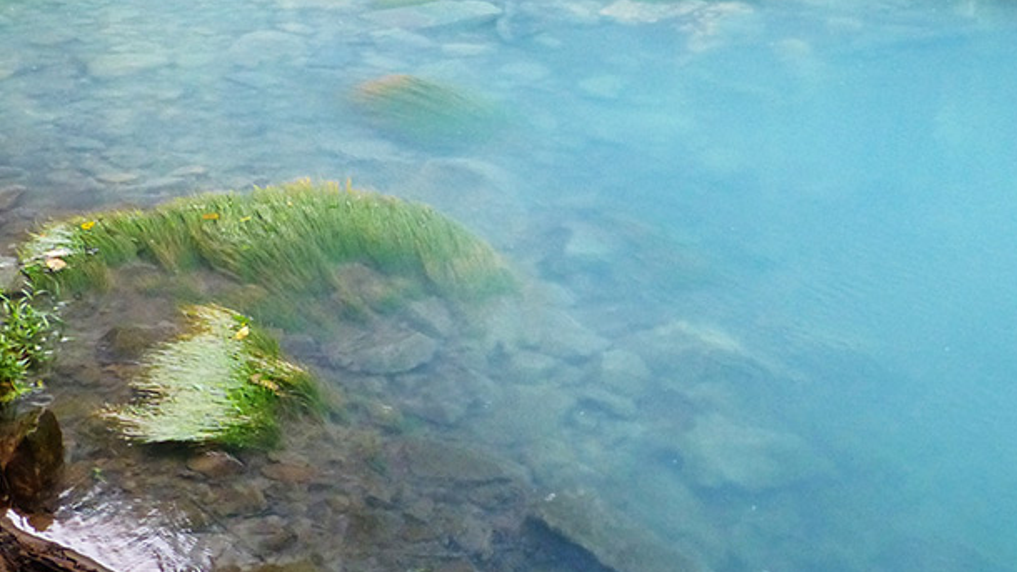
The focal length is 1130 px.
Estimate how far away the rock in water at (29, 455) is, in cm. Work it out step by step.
Edge pixels: (40, 410), (37, 513)
Physical size ~ 25.8 cm
Apparent size = sqrt((40 - 37)**2 + (513 - 410)**2) = 103 px
Depth = focal length * physical size / apparent size = 1130 * 25.8 / 103 = 283.0 cm
